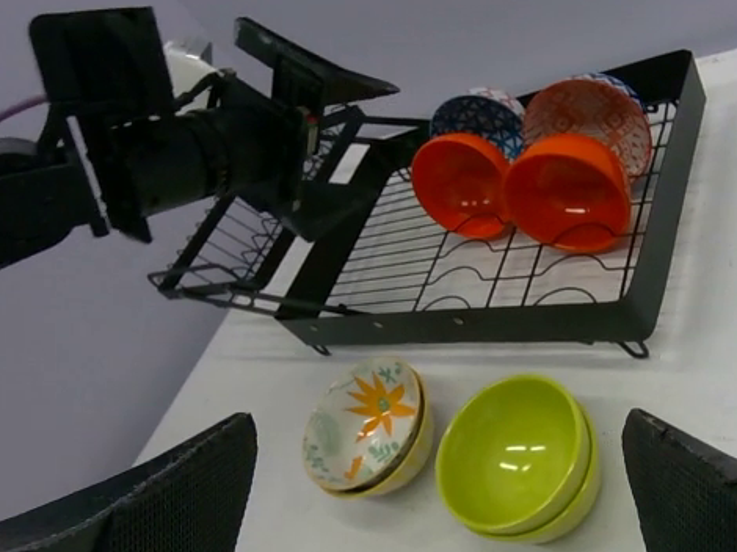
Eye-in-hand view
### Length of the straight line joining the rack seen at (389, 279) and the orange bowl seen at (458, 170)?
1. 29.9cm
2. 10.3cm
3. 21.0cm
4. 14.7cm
4

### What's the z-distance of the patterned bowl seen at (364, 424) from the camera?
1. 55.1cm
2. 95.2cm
1

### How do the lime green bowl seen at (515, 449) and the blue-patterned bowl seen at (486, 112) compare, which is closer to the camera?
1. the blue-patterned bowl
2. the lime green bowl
2

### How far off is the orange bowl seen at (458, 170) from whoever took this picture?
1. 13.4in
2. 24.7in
2

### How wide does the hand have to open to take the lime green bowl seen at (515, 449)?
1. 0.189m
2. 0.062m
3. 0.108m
3

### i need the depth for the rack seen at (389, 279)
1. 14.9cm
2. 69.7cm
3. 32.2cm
2

